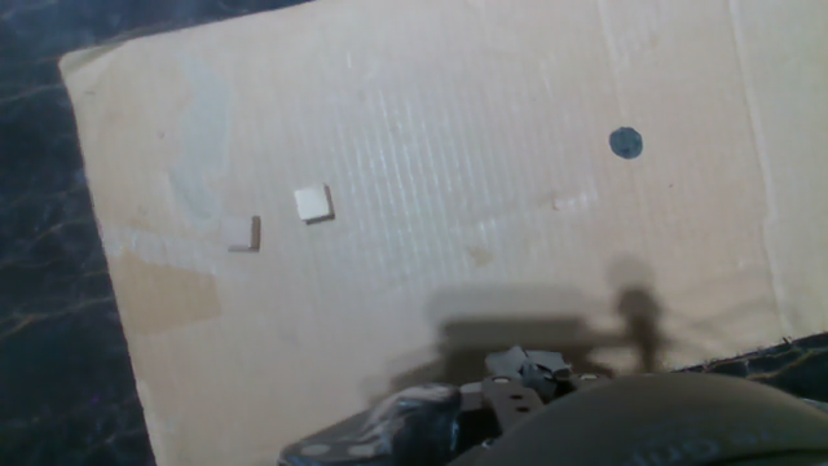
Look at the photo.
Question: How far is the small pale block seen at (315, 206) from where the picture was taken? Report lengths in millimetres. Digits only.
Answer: 353

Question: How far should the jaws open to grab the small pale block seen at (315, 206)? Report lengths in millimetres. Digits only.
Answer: 19

